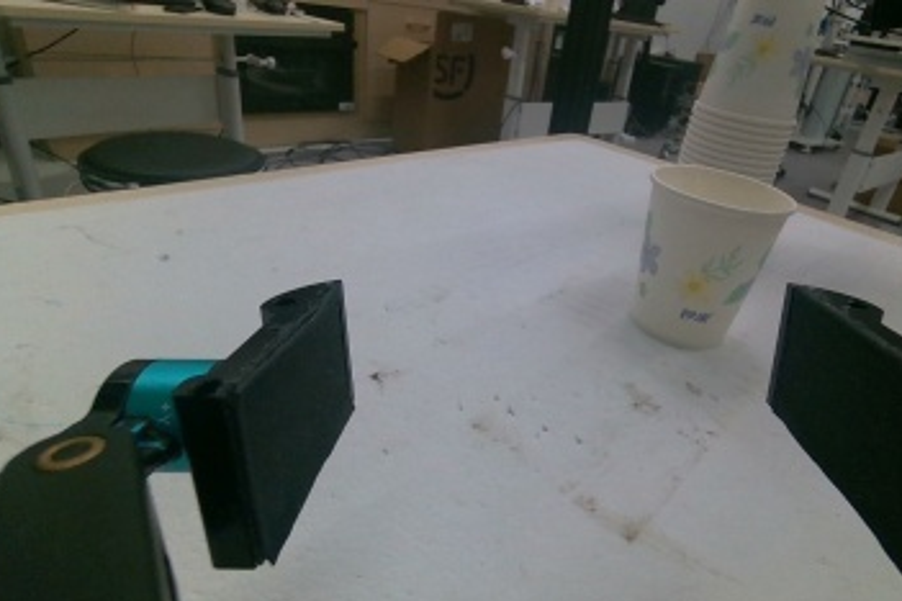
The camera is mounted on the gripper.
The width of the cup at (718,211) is 55 millimeters.
